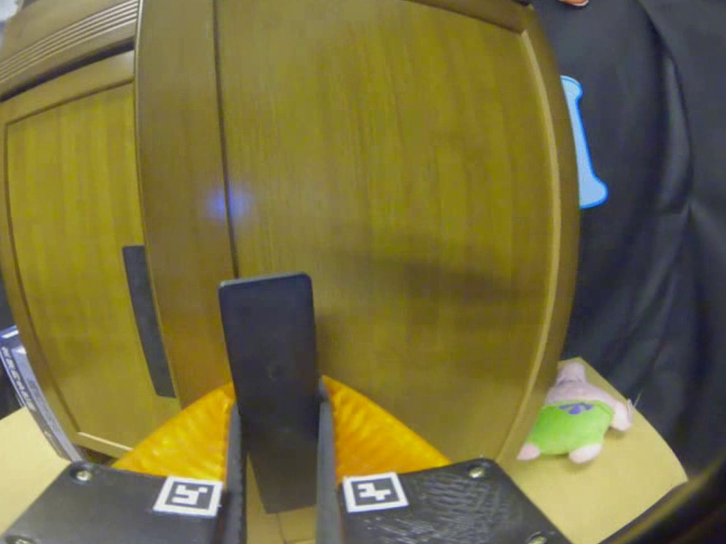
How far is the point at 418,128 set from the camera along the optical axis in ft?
0.511

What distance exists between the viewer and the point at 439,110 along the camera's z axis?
0.158 meters

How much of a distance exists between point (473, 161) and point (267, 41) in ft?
0.384

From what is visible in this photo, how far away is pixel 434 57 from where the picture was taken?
0.150 m

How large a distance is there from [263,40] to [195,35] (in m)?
0.030

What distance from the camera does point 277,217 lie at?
0.140 metres

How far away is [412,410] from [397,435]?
9.2 centimetres

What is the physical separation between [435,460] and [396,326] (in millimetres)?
88

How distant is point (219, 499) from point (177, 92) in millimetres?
155

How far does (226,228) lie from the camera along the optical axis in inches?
5.14

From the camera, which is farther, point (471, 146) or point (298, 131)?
point (471, 146)

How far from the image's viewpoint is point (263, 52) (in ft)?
0.394

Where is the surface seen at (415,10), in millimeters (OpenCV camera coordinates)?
(38, -151, 141)

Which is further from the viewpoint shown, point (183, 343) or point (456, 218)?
point (456, 218)

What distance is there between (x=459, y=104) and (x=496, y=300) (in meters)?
0.119

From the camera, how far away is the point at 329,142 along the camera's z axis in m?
0.141

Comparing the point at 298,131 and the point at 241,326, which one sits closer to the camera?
the point at 241,326

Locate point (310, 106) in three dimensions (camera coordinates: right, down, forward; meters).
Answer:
(-0.019, -0.078, 0.135)

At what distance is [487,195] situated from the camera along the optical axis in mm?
176

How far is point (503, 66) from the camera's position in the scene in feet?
0.545

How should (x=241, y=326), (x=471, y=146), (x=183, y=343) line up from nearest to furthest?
(x=241, y=326) → (x=183, y=343) → (x=471, y=146)

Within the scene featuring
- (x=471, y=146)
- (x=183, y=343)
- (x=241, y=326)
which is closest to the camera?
(x=241, y=326)

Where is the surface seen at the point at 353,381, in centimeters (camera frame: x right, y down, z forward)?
(-0.3, 6.1, 17.0)
